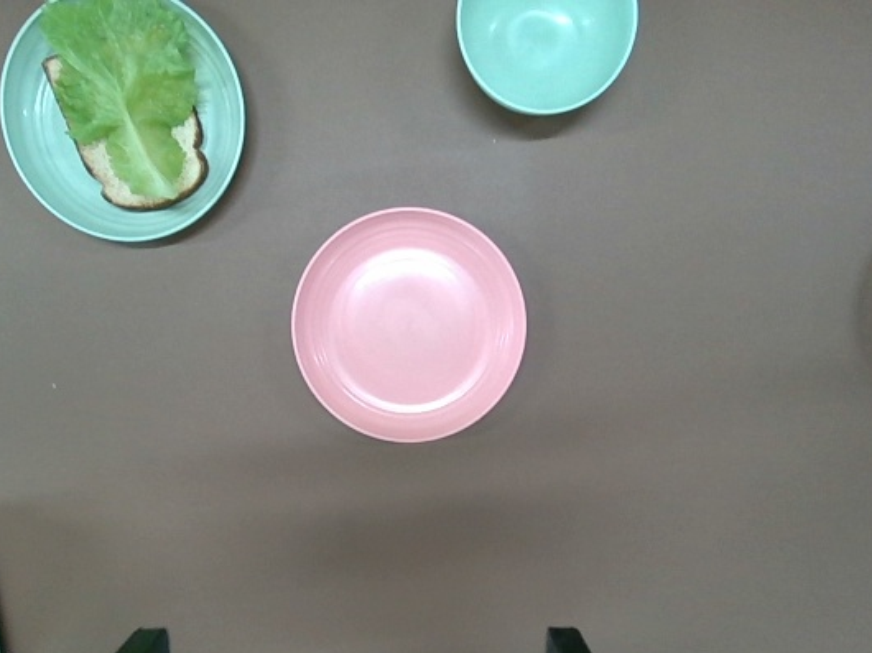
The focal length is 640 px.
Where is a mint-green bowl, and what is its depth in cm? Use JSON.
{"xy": [538, 56], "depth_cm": 51.8}
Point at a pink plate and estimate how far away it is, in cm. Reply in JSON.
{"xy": [407, 308], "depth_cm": 55.8}
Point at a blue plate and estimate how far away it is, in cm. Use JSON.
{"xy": [45, 157], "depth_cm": 53.1}
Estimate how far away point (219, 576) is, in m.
0.604
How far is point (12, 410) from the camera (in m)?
0.581
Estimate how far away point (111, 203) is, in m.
0.540
